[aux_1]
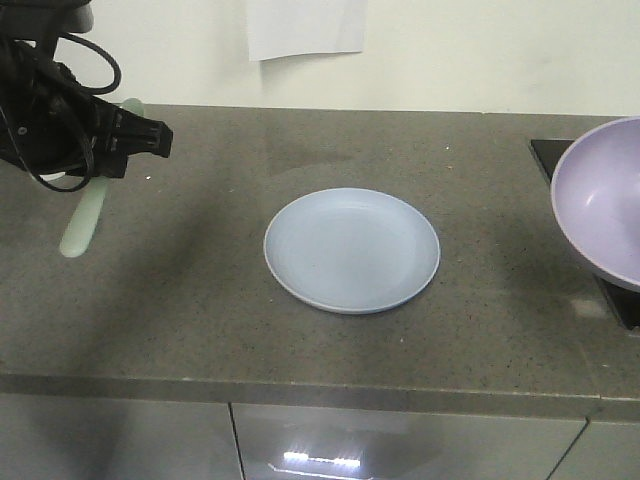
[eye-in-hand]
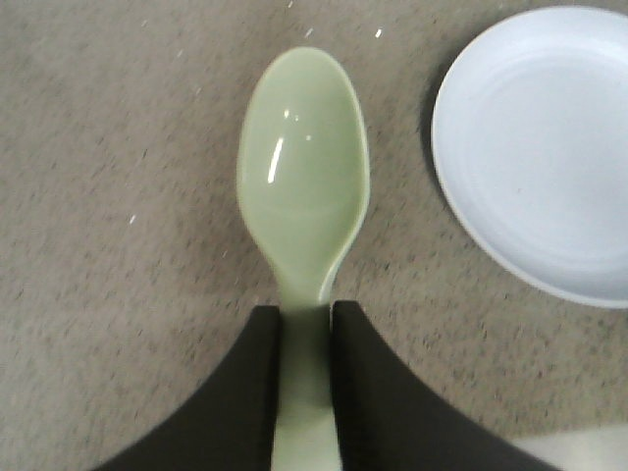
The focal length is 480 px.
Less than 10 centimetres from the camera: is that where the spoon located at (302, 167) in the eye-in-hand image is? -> no
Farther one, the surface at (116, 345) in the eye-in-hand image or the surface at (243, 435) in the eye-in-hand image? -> surface at (116, 345) in the eye-in-hand image
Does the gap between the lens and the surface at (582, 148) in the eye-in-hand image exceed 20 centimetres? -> yes
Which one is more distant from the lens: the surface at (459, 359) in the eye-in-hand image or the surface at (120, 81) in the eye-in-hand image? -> surface at (120, 81) in the eye-in-hand image
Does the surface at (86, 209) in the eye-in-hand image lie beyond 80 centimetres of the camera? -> no
